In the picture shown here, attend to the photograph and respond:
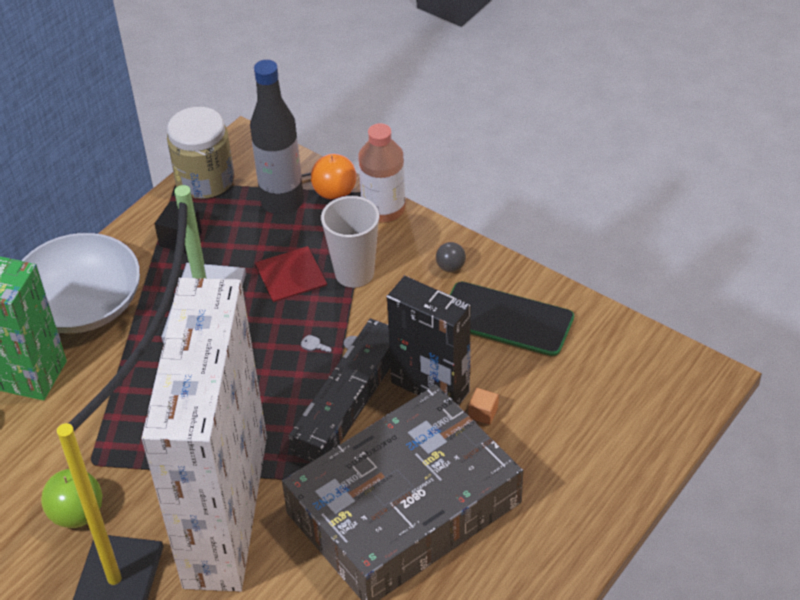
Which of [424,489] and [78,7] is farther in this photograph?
[78,7]

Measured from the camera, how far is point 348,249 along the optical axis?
1.825m

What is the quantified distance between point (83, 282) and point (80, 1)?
459 millimetres

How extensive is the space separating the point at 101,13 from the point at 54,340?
23.94 inches

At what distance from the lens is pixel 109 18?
2.176 meters

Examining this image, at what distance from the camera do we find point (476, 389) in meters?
1.738

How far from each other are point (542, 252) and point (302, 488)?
1571 millimetres

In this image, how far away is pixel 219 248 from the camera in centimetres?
194.4

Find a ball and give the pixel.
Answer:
[450,257]

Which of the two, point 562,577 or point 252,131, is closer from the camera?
point 562,577

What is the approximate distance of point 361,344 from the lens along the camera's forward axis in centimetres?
177.3

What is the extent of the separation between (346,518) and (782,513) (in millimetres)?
1305

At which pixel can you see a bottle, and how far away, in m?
[383,173], 1.901 m

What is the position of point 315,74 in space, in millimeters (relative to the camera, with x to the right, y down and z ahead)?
(-204, -543, 3508)

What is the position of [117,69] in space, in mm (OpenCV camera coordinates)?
(-435, -355, 2242)

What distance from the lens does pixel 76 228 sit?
91.70 inches

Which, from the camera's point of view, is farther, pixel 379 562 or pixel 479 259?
pixel 479 259

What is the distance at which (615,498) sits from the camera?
5.450 feet

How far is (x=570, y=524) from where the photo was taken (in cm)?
164.0
